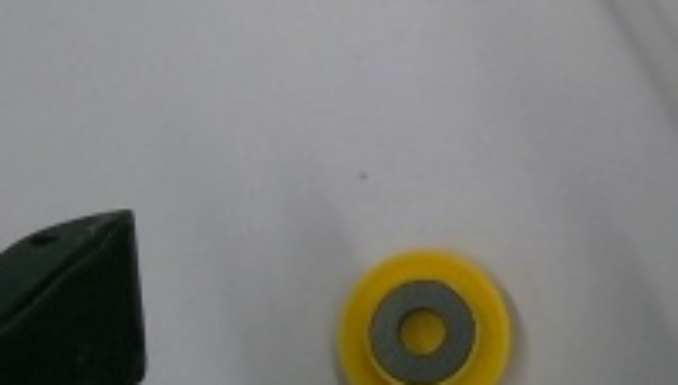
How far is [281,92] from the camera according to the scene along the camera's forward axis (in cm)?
15.6

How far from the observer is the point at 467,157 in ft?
0.470

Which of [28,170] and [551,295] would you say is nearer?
[551,295]

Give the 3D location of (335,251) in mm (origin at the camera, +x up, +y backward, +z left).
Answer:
(-11, -142, 0)

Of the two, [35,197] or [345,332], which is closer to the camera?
[345,332]

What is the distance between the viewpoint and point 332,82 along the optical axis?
0.154 metres

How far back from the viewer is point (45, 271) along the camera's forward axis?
7.9cm

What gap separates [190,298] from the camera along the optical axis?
0.474 ft

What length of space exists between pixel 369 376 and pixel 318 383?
11 millimetres

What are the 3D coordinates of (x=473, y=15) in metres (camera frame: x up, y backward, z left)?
(0.038, -0.154, -0.029)

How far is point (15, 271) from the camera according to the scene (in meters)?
0.079

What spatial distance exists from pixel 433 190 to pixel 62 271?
0.257ft

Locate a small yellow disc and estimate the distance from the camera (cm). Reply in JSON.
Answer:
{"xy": [423, 339], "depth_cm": 13.0}

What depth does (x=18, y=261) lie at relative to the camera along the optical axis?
0.082 metres

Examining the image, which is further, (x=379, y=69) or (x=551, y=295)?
(x=379, y=69)

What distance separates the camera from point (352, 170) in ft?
0.482

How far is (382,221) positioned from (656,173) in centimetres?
5.3

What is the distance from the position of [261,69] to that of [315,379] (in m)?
0.066
